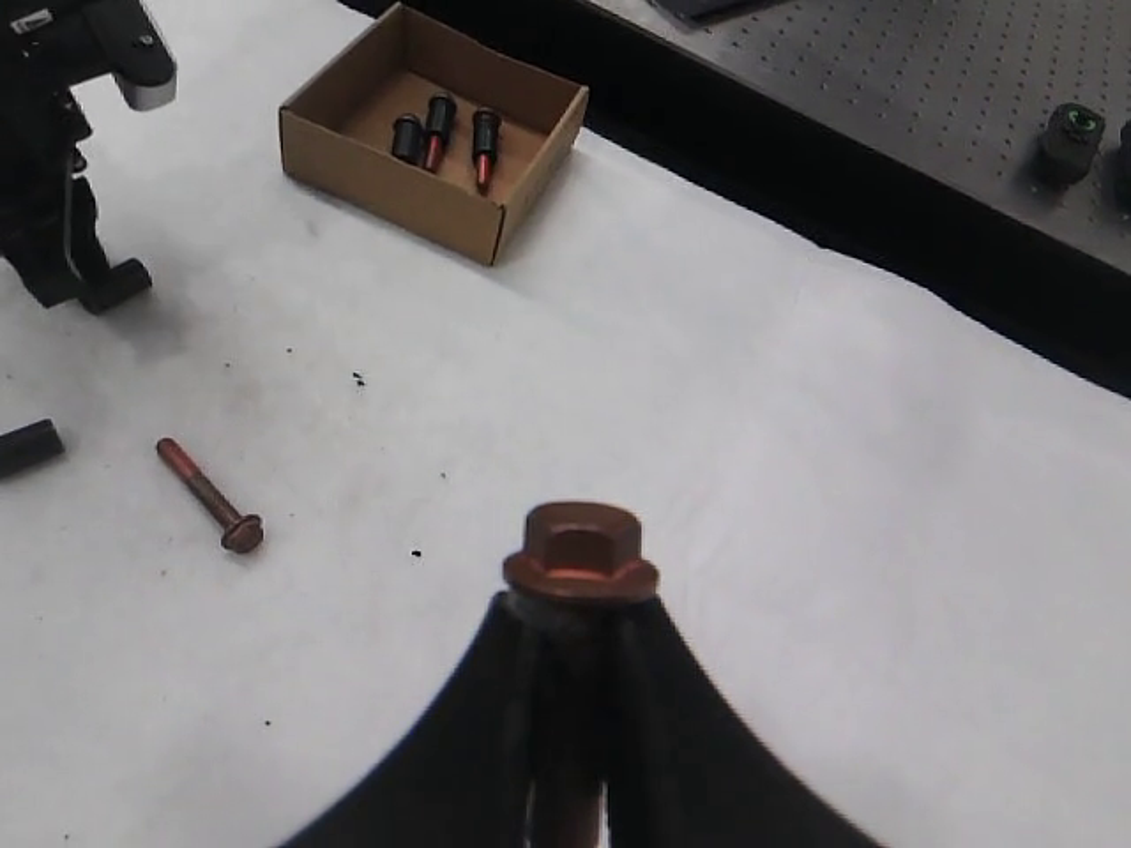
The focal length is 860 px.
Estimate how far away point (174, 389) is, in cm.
44.7
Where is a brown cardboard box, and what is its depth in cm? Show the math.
Location: (363, 83)
Edges: (315, 76), (547, 181)
Span in pixels = √((547 - 315)² + (181 - 76)²) = 255 px
Actual span ≈ 15.6 cm
Distance = focal length · actual span / span in pixels = 860 · 15.6 / 255 = 52.6 cm
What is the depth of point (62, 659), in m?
0.36
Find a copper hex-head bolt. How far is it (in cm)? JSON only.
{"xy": [578, 557], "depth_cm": 10.2}
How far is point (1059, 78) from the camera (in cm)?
75.5
